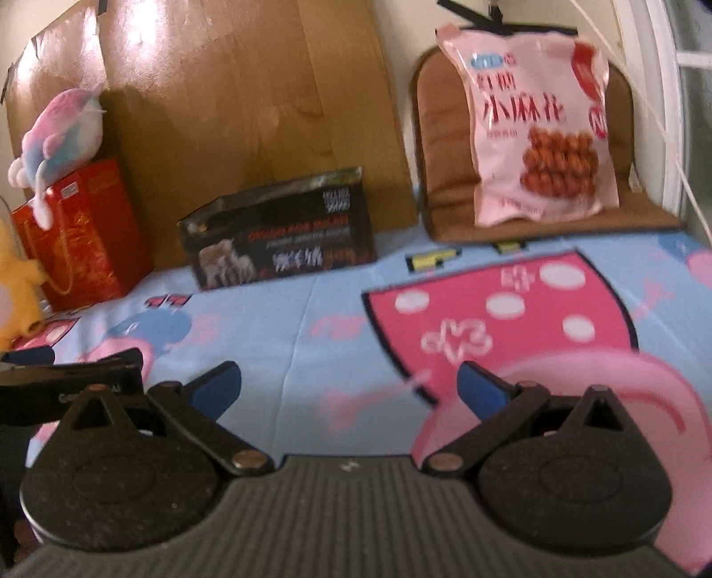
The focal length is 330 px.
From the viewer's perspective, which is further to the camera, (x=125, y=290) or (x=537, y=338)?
(x=125, y=290)

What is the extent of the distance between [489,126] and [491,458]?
1.093 ft

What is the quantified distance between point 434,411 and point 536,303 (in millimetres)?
112

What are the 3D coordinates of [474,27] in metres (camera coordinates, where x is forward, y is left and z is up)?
(0.303, -0.162, 0.327)

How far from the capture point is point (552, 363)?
152 mm

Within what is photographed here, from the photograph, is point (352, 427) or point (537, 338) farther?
point (537, 338)

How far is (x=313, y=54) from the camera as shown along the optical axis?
1.068ft

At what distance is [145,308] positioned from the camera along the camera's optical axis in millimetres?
328

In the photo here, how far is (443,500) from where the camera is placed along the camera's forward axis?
0.044 metres

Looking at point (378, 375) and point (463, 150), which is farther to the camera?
point (463, 150)

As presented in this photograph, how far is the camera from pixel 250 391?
18.6 cm

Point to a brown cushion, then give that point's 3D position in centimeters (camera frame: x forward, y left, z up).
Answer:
(445, 178), at (39.5, -12.6, 13.6)

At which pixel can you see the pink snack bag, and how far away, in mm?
(539,125), 268 mm

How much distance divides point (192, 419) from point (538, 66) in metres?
0.397

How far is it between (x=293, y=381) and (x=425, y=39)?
1.342 feet

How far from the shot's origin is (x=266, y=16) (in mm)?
298

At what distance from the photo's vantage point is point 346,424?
15.3 centimetres

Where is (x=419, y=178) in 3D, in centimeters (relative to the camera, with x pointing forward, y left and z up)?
(40.5, -9.4, 13.7)

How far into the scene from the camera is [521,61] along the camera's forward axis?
0.248m
